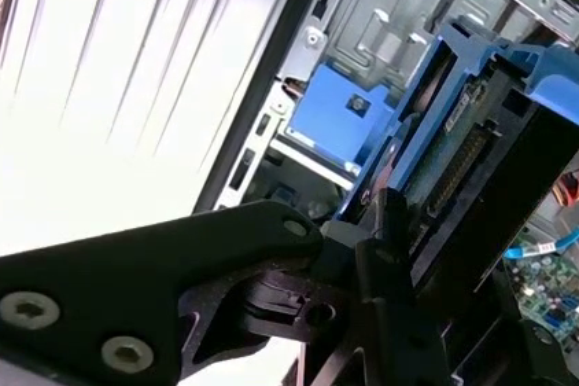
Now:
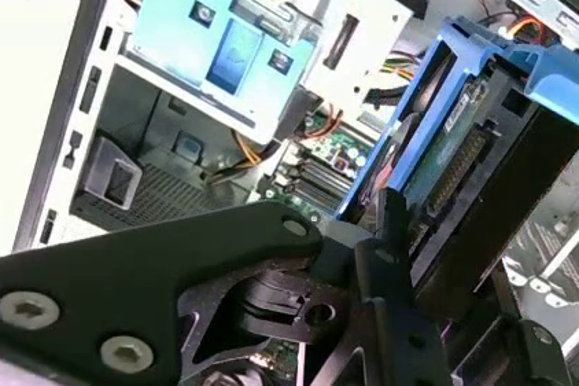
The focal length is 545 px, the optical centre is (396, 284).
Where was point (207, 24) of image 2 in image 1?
[361, 113]
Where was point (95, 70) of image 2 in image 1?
[249, 152]
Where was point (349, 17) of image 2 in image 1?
hidden
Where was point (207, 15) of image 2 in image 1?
[361, 105]
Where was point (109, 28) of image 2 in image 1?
[267, 115]
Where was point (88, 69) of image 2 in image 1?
[243, 151]
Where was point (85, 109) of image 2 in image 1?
[235, 185]
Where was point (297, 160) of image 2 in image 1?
hidden
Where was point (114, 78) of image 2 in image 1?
[263, 158]
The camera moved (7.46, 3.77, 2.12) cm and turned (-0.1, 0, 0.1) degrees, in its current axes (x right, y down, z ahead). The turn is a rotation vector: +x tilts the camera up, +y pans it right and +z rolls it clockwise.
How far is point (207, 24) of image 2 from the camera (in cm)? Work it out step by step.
Match in image 1: (361, 113)
Lens distortion: small
Corrected for the turn = (361, 113) rotated by (0.1, 0, -0.1) degrees = (361, 112)
Parallax in x = 361 - 207 = 154 px
Pixels from centre = 361 - 396 = -35 px
Depth = (focal length × move right - pixels from centre × move ahead) / parallax = (545 × 7.46 - (-35) × 2.12) / 154 = (4065.7 - (-74.2)) / 154 = 4139.9 / 154 = 26.9 cm
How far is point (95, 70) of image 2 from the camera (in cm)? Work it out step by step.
Match in image 1: (249, 152)
Lens distortion: small
Corrected for the turn = (249, 152) rotated by (0.1, 0, -0.1) degrees = (249, 151)
Parallax in x = 249 - 95 = 154 px
Pixels from centre = 249 - 396 = -147 px
Depth = (focal length × move right - pixels from centre × move ahead) / parallax = (545 × 7.46 - (-147) × 2.12) / 154 = (4065.7 - (-311.64)) / 154 = 4377.34 / 154 = 28.4 cm
